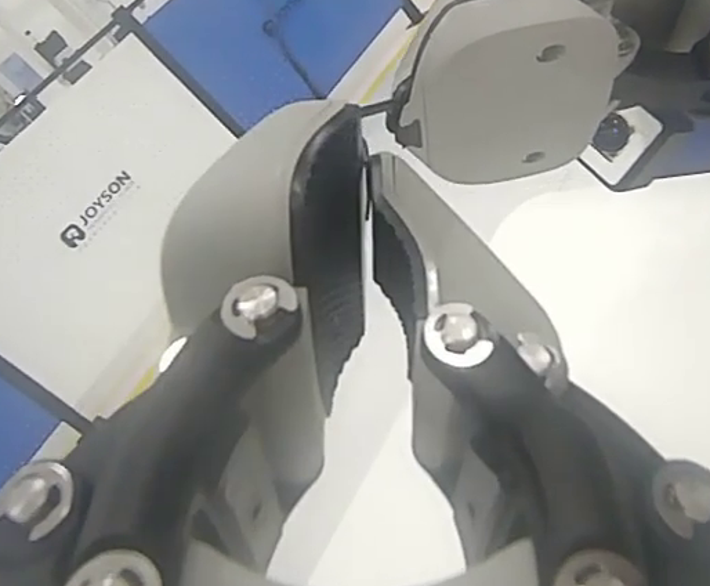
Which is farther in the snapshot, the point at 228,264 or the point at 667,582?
the point at 228,264

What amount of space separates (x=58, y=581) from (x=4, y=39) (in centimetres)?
628.6

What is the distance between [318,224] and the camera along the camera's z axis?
0.371 ft

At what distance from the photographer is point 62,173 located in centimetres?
280.5

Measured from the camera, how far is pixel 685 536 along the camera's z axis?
75 millimetres

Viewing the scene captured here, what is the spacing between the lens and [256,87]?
10.872 ft

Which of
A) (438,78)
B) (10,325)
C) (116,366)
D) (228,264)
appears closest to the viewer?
(228,264)

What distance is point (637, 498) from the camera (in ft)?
0.257

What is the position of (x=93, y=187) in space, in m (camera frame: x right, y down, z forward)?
(-1.151, -0.459, 2.885)

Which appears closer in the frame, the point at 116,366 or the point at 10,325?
the point at 10,325

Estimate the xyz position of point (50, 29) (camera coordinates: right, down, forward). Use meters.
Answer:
(-2.477, -2.099, 5.075)

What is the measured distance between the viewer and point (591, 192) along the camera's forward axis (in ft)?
2.098

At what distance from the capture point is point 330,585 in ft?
1.843

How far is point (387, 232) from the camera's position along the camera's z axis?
11.4 centimetres

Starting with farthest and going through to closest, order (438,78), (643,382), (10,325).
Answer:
(10,325) > (643,382) > (438,78)

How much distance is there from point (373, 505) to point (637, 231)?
32.2 cm

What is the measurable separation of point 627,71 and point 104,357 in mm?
3099

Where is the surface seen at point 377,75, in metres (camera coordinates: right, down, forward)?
(0.134, -1.271, 3.756)

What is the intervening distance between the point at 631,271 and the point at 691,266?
0.049m

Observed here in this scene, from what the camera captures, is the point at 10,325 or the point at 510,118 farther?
the point at 10,325

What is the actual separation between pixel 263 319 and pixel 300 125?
4.4 cm

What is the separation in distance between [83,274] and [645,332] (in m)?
2.784

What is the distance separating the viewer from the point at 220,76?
10.467 ft
